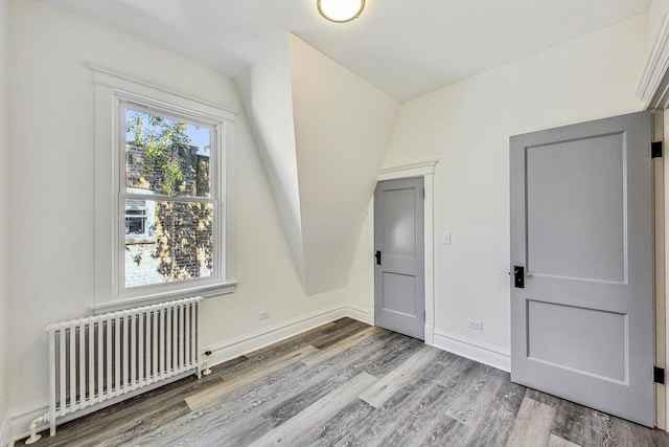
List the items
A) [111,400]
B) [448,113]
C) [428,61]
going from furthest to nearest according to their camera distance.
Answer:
1. [448,113]
2. [428,61]
3. [111,400]

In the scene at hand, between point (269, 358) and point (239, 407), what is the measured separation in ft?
2.31

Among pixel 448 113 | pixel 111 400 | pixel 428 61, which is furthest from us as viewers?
pixel 448 113

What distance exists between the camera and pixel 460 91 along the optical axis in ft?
8.69

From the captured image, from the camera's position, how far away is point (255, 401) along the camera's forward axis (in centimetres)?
201

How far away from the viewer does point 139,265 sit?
214 cm

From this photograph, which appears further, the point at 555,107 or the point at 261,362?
the point at 261,362

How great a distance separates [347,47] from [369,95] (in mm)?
647

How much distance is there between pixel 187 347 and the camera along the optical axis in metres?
2.23

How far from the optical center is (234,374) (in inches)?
93.1

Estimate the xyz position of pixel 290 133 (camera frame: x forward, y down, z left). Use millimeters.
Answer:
(2309, -767, 379)

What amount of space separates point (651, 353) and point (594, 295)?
16.3 inches

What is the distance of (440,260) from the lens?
2820 millimetres

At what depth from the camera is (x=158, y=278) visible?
224 centimetres

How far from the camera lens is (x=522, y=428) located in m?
1.74

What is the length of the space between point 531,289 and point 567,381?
2.23ft

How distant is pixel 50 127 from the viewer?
5.72 ft

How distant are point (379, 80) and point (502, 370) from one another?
114 inches

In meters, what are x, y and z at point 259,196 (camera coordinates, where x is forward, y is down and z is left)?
(2.81, -0.28, 0.78)

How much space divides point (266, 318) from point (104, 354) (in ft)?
4.42

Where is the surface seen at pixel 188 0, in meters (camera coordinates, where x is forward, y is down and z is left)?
(1.71, -1.40, 0.92)

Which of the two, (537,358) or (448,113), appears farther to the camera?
(448,113)
